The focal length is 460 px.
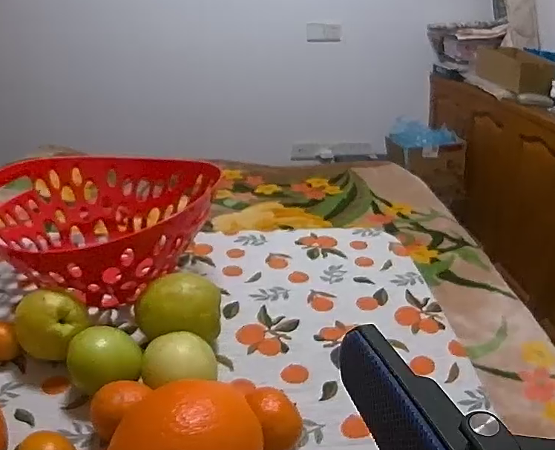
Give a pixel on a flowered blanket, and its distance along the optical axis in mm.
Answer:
(349, 198), 1343 mm

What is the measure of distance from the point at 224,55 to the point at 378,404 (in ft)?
7.24

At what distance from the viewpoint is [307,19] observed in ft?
6.80

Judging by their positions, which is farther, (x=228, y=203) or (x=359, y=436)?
(x=228, y=203)

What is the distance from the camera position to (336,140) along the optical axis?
235.7 centimetres

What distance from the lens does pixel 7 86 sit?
2024 millimetres

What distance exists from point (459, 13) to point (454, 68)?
0.40 meters

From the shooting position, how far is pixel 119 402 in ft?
0.78

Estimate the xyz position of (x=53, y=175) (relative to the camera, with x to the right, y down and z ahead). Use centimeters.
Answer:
(-25.7, -5.7, 47.9)

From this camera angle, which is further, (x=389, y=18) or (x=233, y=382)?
(x=389, y=18)

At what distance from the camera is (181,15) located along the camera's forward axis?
6.558ft

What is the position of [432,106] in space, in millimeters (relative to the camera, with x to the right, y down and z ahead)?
(844, -589, 2256)

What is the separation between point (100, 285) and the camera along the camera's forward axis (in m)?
0.34

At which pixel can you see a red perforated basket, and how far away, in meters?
(90, 220), 0.489 meters

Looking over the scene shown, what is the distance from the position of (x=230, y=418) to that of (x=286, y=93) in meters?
2.16

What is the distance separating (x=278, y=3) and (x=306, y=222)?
1.33 m

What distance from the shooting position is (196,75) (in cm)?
213.7

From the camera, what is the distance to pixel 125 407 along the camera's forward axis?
0.23 meters

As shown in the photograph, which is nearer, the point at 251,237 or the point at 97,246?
the point at 97,246
